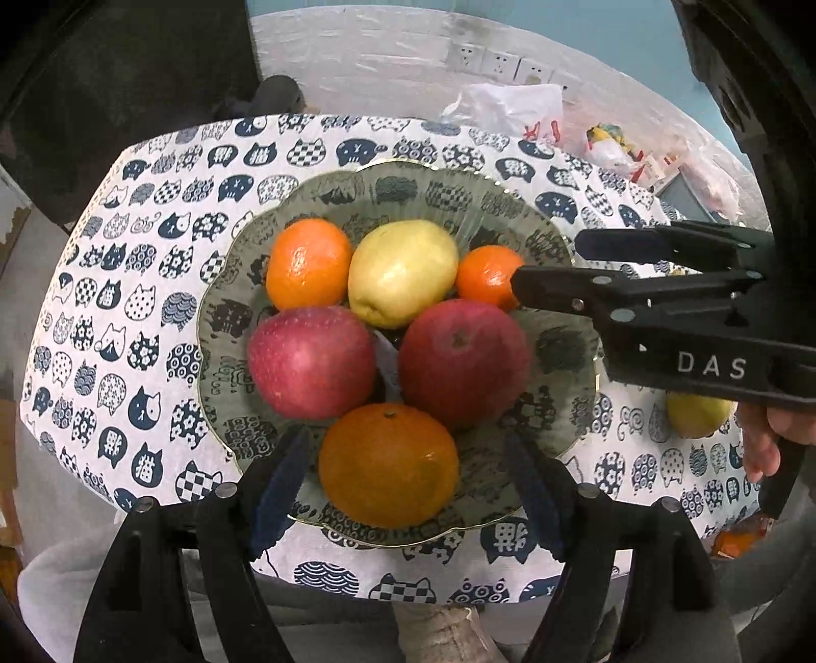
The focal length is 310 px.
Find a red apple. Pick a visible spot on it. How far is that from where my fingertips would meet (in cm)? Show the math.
Where the fingertips would meet: pixel (405, 425), depth ≈ 13.1 cm
Red apple: pixel (312, 364), depth ≈ 14.1 cm
Ahead = object depth - fingertip depth = 14.1 - 13.1 = 1.0 cm
Right of the fingertips ≈ -4.3 cm
Down from the fingertips ≈ -2.5 cm
Total distance = √(ahead² + right² + down²) = √(1.0² + (-4.3)² + (-2.5)²) = 5.1 cm
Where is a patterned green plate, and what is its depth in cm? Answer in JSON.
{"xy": [477, 210], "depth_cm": 23.0}
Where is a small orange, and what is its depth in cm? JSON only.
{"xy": [389, 461], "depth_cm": 12.2}
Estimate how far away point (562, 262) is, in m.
0.184
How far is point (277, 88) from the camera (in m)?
0.543
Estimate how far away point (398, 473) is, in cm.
12.1
